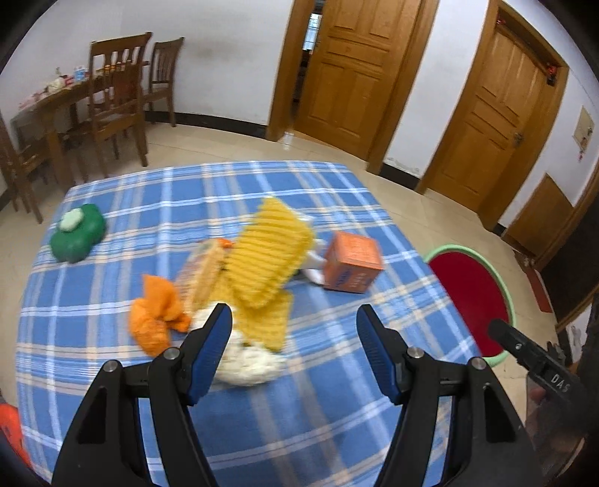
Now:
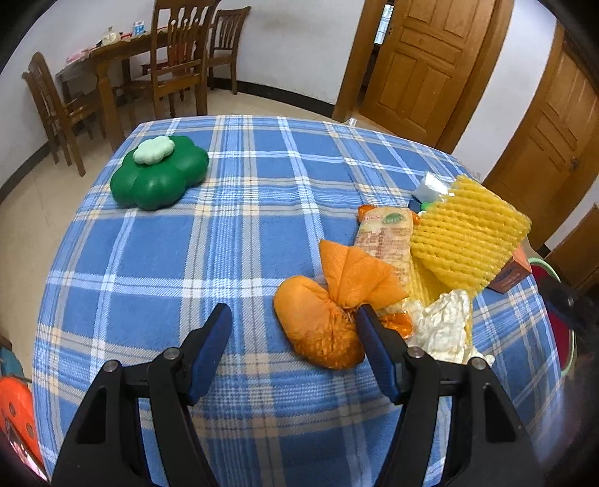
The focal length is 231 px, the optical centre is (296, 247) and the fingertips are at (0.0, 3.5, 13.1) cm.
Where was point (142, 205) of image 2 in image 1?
[68, 259]
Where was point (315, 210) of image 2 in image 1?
[165, 249]
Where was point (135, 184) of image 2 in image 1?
[62, 246]
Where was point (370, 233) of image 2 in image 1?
[188, 261]
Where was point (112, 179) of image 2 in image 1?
[51, 241]
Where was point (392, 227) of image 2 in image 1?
[201, 254]
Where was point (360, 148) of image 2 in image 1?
[226, 183]
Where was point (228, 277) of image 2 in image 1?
[111, 301]
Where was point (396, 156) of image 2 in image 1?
[262, 182]
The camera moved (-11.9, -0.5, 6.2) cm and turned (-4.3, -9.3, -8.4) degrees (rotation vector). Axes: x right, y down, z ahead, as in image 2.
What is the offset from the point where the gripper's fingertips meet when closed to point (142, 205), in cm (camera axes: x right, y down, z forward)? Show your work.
Match in image 1: (68, 259)
Lens distortion: too large to triangulate
Depth by eye ≈ 15.2 cm
Right of the camera ≈ -12.3 cm
Down from the camera ≈ -3.4 cm
Offset = (right, down, depth) − fingertips = (-12.3, -3.4, 15.2) − (0.0, 3.5, 13.1) = (-12.3, -6.9, 2.1) cm
Between the fingers? no
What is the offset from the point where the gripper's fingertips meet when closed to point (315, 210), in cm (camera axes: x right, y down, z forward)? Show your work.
Match in image 1: (165, 249)
Lens distortion: too large to triangulate
Depth by eye ≈ 18.7 cm
Right of the camera = (x − centre x) × depth ÷ focal length = (315 − 296) × 18.7 ÷ 231 = 1.5 cm
Down from the camera = (y − centre y) × depth ÷ focal length = (210 − 247) × 18.7 ÷ 231 = -3.0 cm
Offset = (right, down, depth) − fingertips = (1.5, -3.0, 18.7) − (0.0, 3.5, 13.1) = (1.5, -6.5, 5.6) cm
Between the fingers? no
